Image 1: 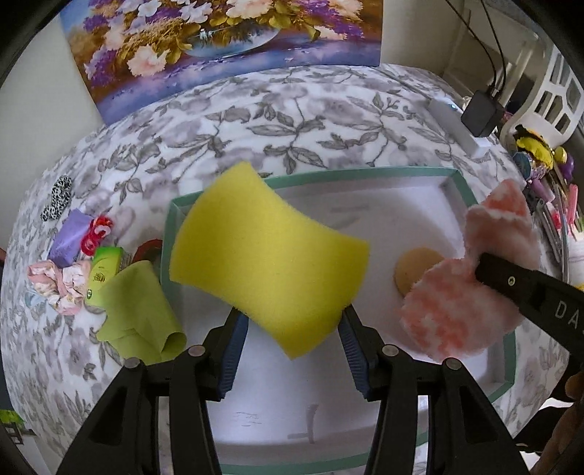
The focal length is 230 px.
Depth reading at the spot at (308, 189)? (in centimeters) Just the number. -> 19.8
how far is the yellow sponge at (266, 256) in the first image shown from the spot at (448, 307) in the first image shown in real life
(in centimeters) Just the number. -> 11.4
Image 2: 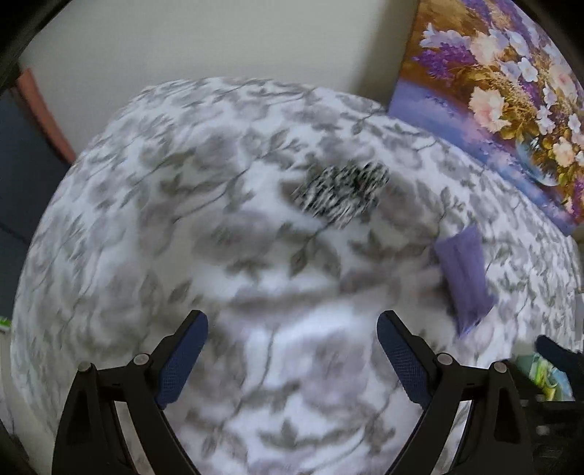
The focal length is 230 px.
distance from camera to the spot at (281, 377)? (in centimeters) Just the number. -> 15.4
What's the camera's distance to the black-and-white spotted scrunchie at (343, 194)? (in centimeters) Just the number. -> 18.5
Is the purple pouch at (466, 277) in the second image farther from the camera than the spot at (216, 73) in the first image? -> Nope.
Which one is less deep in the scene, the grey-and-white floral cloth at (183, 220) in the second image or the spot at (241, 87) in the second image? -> grey-and-white floral cloth at (183, 220) in the second image
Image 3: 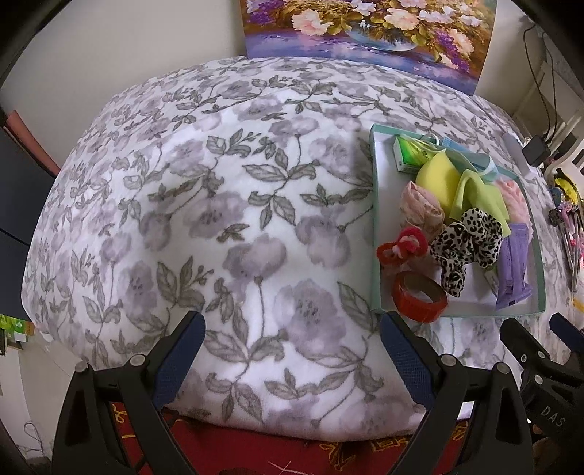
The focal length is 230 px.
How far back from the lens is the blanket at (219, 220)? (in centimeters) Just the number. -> 24.3
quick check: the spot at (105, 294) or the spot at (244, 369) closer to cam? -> spot at (244, 369)
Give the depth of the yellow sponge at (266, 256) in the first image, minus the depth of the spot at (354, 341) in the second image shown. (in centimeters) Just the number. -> -5.9
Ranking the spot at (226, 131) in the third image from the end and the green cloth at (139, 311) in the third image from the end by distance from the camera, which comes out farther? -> spot at (226, 131) in the third image from the end
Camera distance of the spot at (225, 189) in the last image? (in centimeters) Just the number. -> 25.6
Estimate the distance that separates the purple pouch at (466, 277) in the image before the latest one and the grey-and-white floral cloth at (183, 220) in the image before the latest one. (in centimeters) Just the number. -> 27.6
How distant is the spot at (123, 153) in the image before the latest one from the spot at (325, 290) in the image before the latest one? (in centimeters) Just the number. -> 32.9
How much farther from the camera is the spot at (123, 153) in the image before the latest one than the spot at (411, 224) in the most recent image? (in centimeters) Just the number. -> 4.8
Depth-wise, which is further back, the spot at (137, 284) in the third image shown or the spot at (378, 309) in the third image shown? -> spot at (137, 284) in the third image shown
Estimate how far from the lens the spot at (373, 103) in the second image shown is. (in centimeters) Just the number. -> 28.5
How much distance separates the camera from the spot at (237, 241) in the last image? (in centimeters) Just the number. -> 23.3
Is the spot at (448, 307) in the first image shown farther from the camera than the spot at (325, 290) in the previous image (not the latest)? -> Nope.
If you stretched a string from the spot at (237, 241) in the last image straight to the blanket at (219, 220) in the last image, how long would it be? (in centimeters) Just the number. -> 3.6
